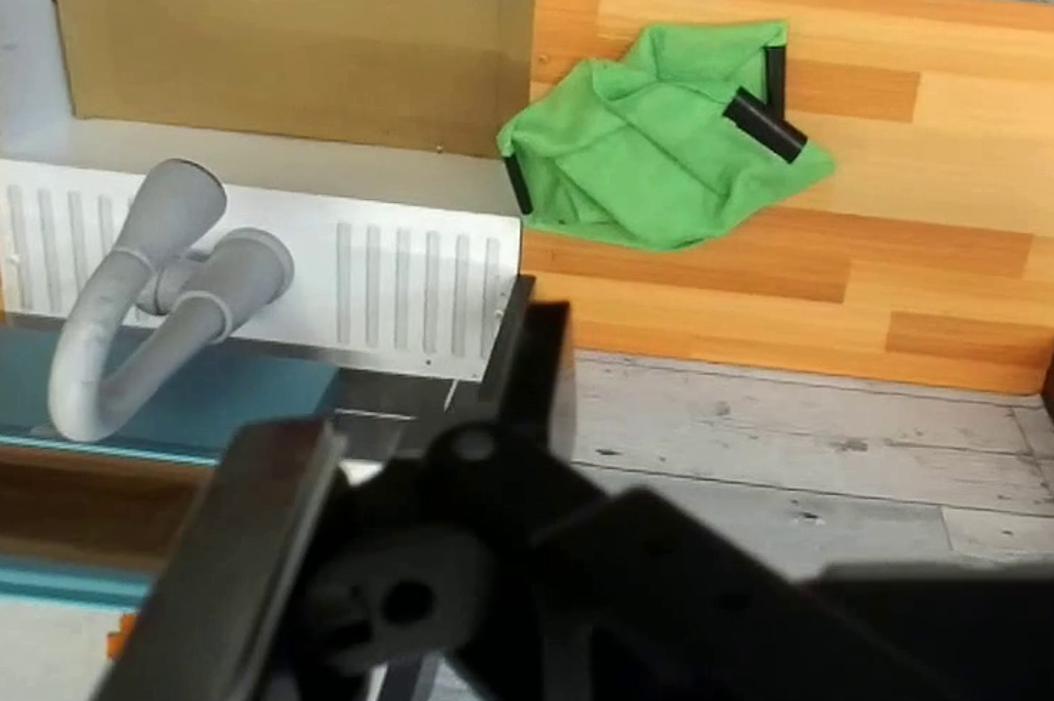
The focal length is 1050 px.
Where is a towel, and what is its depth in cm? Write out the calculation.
Position in the image: (649, 140)
Edges: (629, 49), (697, 245)
Size in the image = sqrt((697 - 629)^2 + (245 - 49)^2) = 207 px
Actual size: about 11.4 cm
Depth = focal length * actual size / size in the image = 1050 * 11.4 / 207 = 57.8 cm
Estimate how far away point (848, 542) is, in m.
0.502
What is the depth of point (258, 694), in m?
0.079
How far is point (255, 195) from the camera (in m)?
0.651
